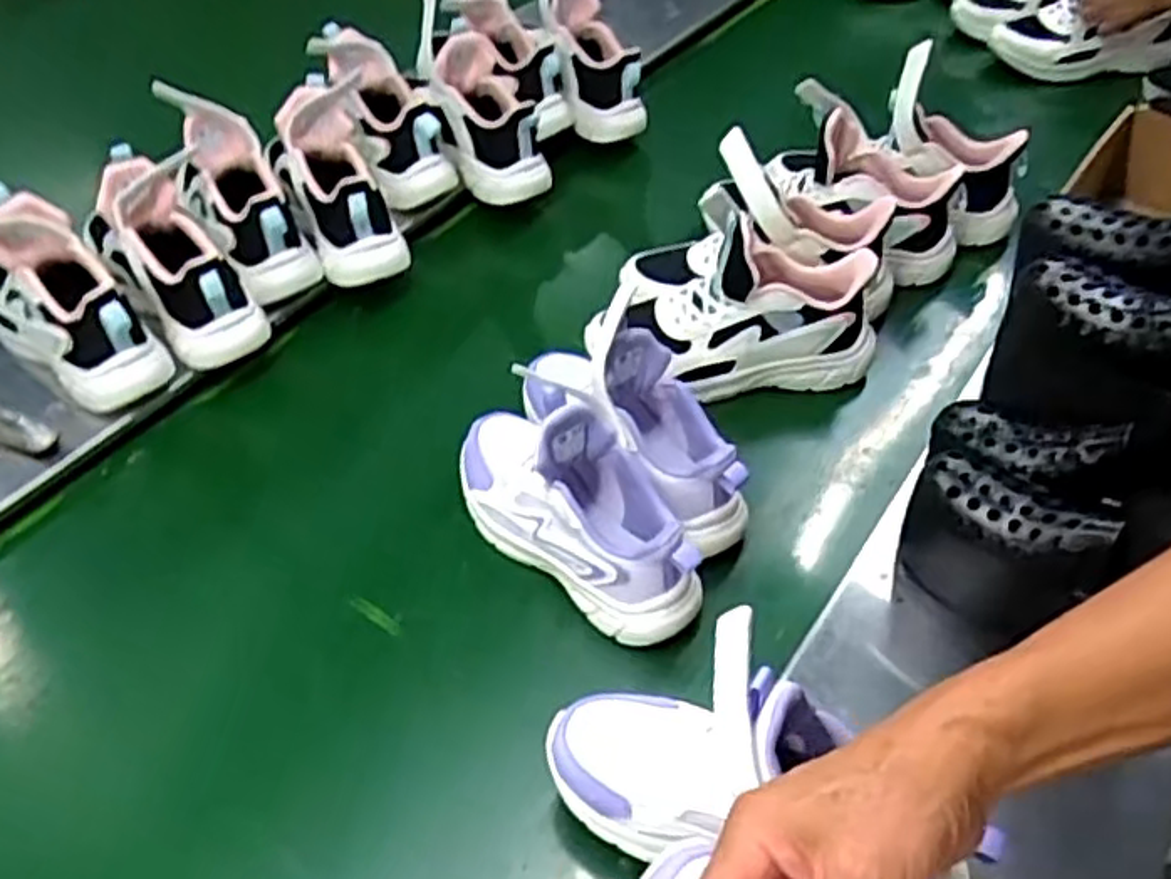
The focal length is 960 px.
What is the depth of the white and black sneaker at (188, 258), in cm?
85.0
